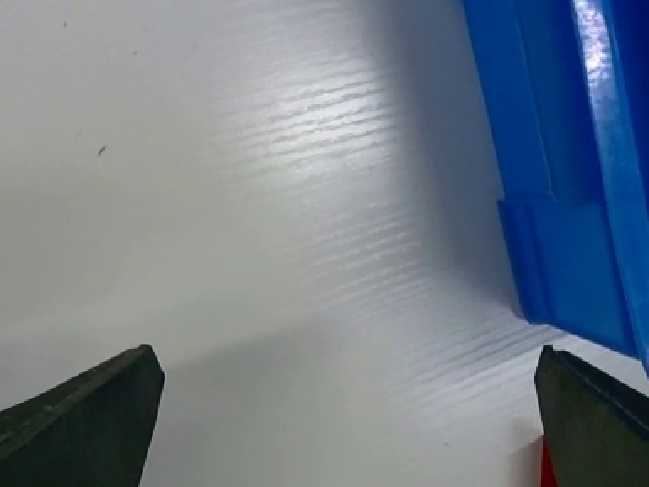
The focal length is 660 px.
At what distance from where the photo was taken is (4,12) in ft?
0.70

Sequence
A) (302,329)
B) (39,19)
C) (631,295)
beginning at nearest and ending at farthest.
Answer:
(631,295), (39,19), (302,329)

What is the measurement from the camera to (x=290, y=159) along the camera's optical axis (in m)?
0.24

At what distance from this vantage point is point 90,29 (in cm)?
21.9

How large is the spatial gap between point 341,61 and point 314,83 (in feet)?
0.04

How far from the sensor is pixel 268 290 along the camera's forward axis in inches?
9.43

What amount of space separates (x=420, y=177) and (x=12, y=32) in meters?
0.14

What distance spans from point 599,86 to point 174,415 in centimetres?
17.5

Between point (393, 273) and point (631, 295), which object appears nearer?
point (631, 295)

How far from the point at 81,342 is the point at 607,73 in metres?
0.18

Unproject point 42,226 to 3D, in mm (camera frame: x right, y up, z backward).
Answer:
(-91, 5, -221)

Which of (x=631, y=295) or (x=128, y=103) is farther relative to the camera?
(x=128, y=103)

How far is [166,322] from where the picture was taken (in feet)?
0.76

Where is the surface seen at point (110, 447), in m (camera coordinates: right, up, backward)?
(-0.040, -0.039, -0.125)

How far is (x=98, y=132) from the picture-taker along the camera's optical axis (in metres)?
0.22

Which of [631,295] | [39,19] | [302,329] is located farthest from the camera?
[302,329]

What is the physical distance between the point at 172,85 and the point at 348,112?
61 mm

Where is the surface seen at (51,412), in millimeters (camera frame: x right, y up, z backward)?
(-44, -27, -107)

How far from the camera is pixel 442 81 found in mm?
248

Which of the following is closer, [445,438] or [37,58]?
[37,58]

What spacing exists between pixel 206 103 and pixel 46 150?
0.05m

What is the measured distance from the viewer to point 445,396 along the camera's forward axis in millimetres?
260

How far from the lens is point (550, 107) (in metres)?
0.19
